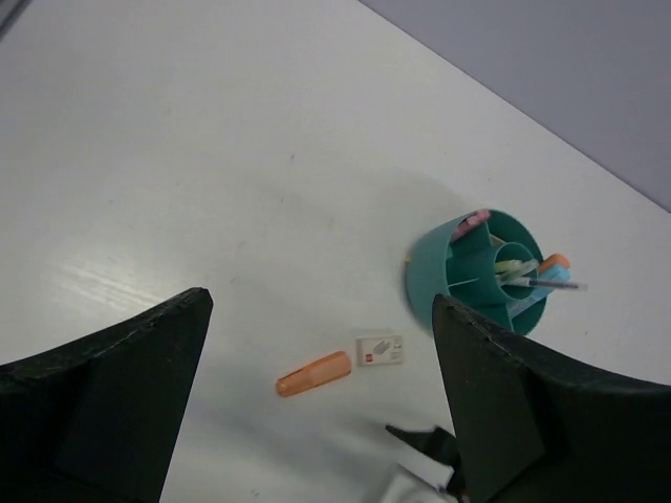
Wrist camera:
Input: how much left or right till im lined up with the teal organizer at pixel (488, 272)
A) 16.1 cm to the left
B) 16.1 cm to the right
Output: B
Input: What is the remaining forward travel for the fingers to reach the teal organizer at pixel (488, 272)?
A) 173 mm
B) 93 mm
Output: A
